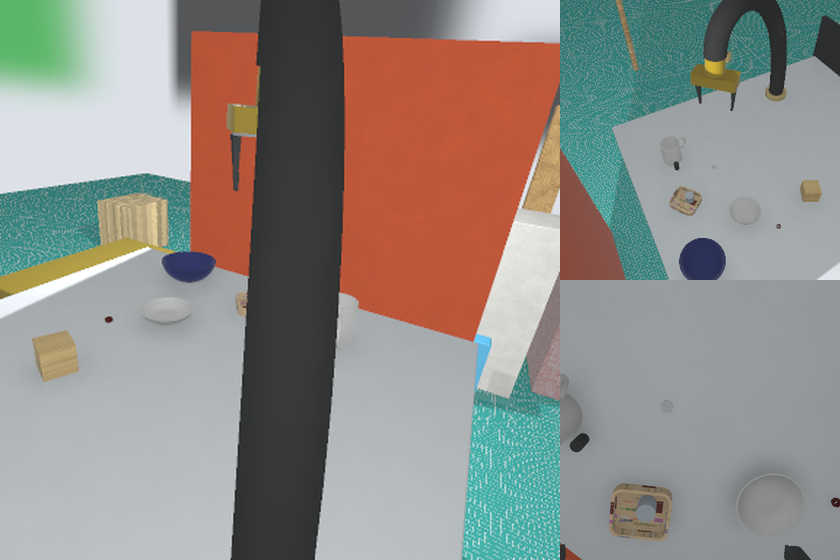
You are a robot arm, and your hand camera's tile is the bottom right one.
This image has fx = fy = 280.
| end effector lateral offset to the coin at pixel (666, 406) | Left 1.4 centimeters. |
| the tray at pixel (627, 510) horizontal side vs hand | Left. |
| end effector tip to the nut at pixel (837, 503) distance | 42.7 centimeters. |
| the cylinder at pixel (646, 509) depth value | 41.5 centimeters. |
